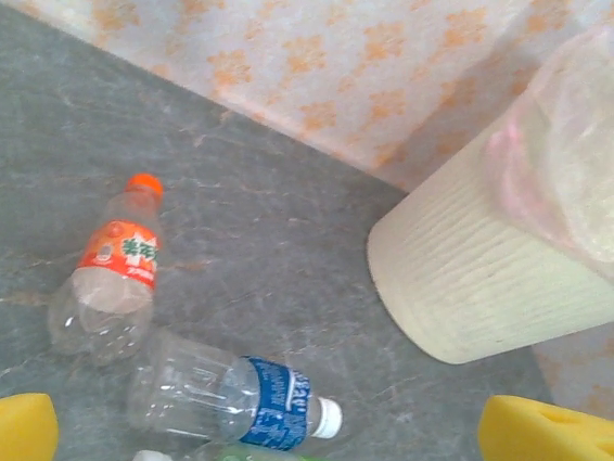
How much jaw opening does the orange-capped bottle at (x=101, y=309) require? Measure in cm.
About 5.3 centimeters
What is the true length of the orange-capped bottle at (x=101, y=309), not its size in pixels? Measure in cm.
About 11.0 centimeters
